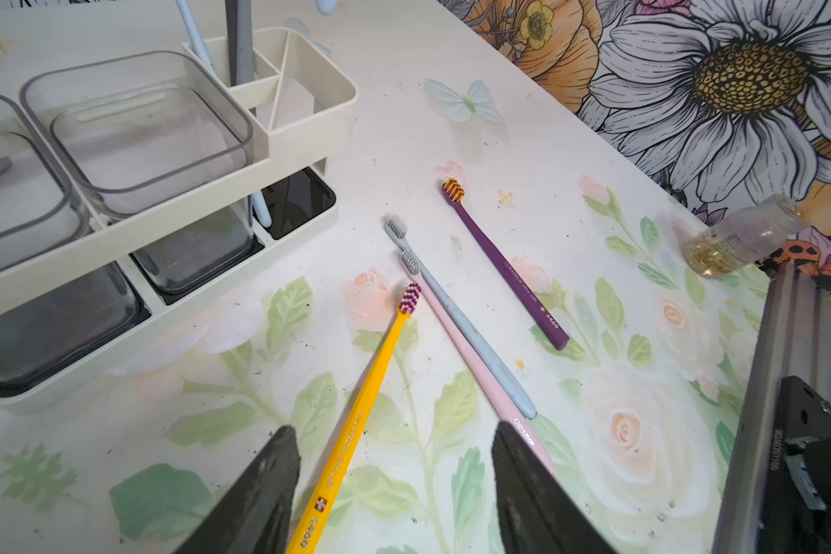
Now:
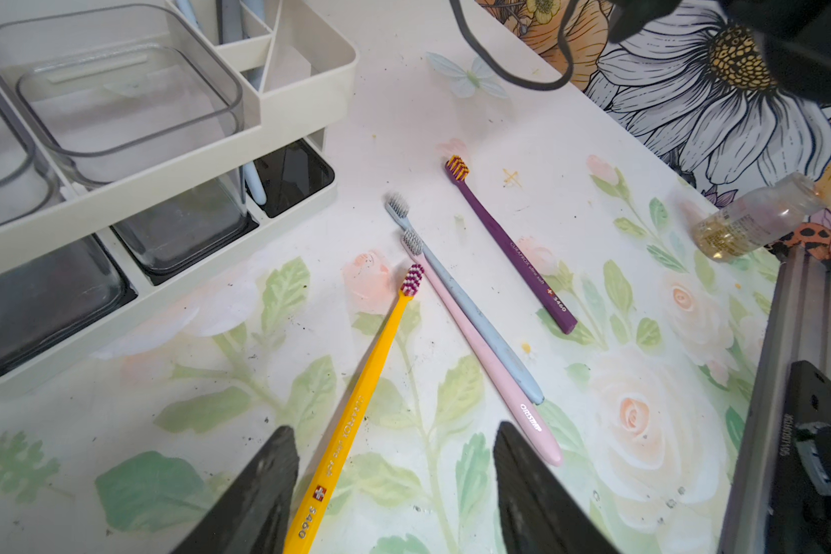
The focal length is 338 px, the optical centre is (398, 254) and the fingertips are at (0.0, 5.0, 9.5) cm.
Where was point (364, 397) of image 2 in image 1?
[364, 412]
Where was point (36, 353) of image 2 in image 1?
[57, 370]
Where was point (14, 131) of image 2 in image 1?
[49, 169]
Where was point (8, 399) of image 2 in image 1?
[29, 413]
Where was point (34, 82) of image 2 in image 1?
[65, 122]
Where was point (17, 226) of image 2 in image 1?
[52, 256]
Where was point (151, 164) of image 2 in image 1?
[170, 197]
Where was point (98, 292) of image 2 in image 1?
[115, 312]
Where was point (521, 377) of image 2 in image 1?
[515, 392]
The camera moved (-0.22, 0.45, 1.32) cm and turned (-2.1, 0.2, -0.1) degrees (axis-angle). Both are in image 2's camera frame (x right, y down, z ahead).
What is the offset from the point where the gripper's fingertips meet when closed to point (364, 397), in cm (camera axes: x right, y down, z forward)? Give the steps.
In image 1: (364, 412)
Lens distortion: small
With the camera's turn undone = (364, 412) rotated by (2.1, -0.2, 0.1) degrees = (363, 397)
Shift in x = 363 − 364 = -1 px, too small to triangulate
Estimated depth ≈ 20.7 cm
Right of the camera ≈ -2.1 cm
Down from the camera ≈ 8.2 cm
Offset = (right, down, depth) − fingertips = (-2.1, 8.2, 20.7) − (0.0, 5.0, 9.5) = (-2.1, 3.2, 11.2) cm
If I closed now, would that point be between the fingertips? no
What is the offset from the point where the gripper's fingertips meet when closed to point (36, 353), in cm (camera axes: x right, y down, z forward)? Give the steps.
In image 1: (57, 370)
Lens distortion: small
With the camera's turn undone = (57, 370) rotated by (2.1, -0.2, 0.1) degrees = (58, 356)
Shift in x = 58 − 36 = 22 px
Pixels from centre = 58 − 398 = -340 px
Depth = (focal length × move right − pixels from centre × move ahead) / shift = (338 × (-0.22) − (-340) × 1.32) / 22 = (-74.36 − (-448.8)) / 22 = 374.44 / 22 = 17.0 cm
Right of the camera ≈ -18.2 cm
Down from the camera ≈ 4.7 cm
Offset = (right, down, depth) − fingertips = (-18.2, 4.7, 17.0) − (0.0, 5.0, 9.5) = (-18.2, -0.3, 7.5) cm
If I closed now, would that point be between the fingertips? no
